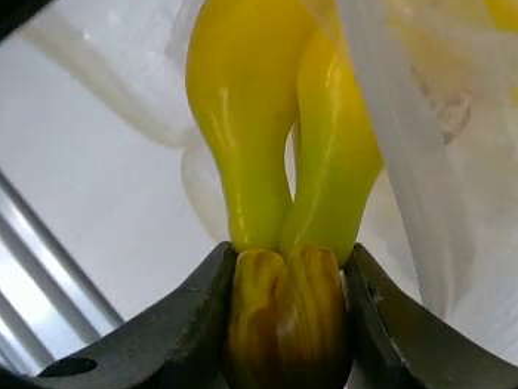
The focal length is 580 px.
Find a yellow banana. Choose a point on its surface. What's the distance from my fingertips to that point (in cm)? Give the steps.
Where the fingertips would meet: pixel (291, 253), depth ≈ 14.9 cm
Yellow banana: pixel (252, 30), depth ≈ 12.8 cm
Ahead = object depth - fingertip depth = 12.8 - 14.9 = -2.1 cm
Right of the fingertips ≈ -0.8 cm
Down from the fingertips ≈ -5.2 cm
Straight-line distance = √(ahead² + right² + down²) = √((-2.1)² + (-0.8)² + (-5.2)²) = 5.7 cm
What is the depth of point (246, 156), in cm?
12.7
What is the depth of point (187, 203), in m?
0.28
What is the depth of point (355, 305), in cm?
10.5
